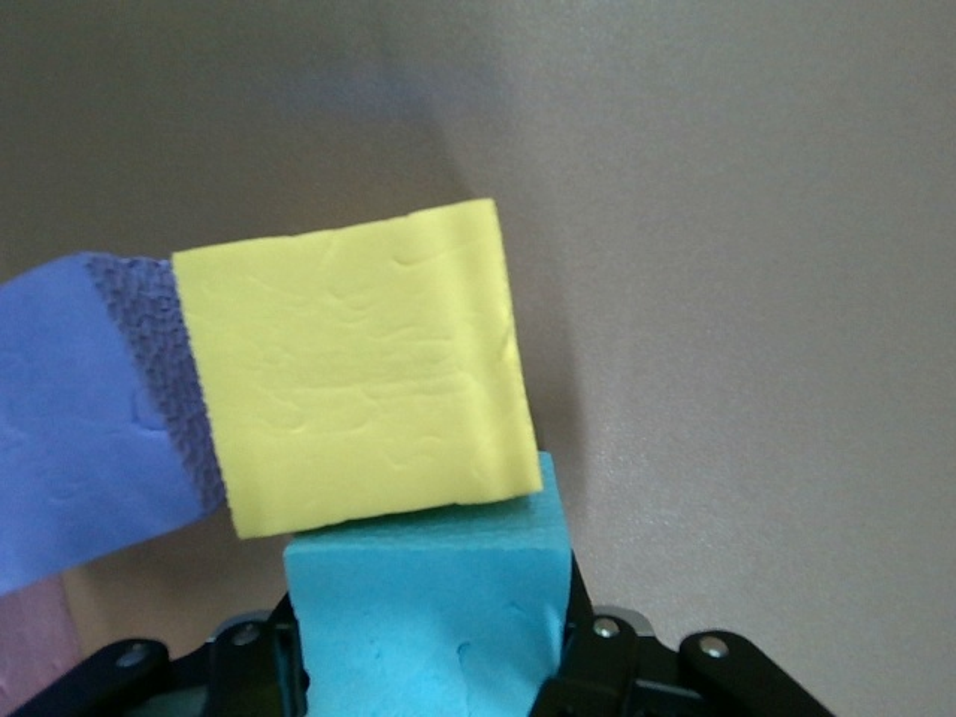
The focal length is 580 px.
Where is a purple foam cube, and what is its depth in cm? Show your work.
Position in the image: (73, 450)
Edge pixels: (47, 263), (114, 551)
Size in pixels = sqrt((114 - 47)^2 + (551 - 263)^2) = 296 px
Actual size: about 5.9 cm
Distance = focal length * actual size / size in pixels = 580 * 5.9 / 296 = 11.6 cm
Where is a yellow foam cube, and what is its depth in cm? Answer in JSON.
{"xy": [359, 368], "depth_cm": 11.1}
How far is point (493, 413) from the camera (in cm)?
11.2
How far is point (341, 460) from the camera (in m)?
0.113
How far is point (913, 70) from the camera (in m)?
0.159
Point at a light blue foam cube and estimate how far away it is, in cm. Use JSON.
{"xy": [424, 614], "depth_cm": 11.4}
